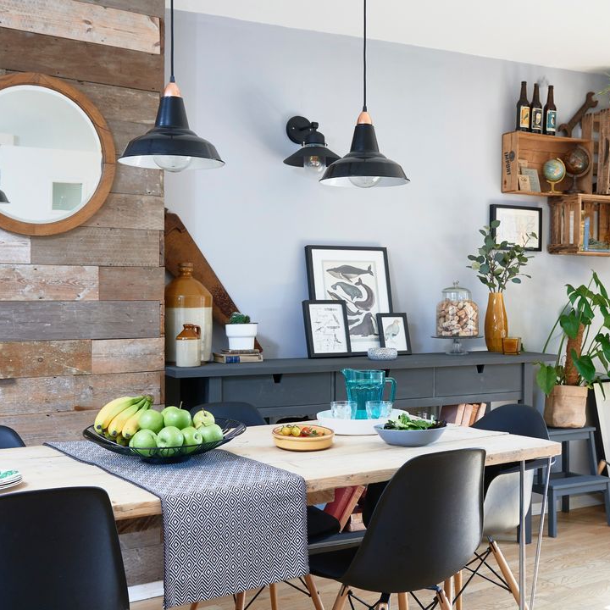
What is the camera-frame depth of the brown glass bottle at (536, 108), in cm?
494.9
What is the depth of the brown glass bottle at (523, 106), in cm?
490.6
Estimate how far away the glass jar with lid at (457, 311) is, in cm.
452.7
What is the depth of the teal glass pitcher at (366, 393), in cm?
290.4
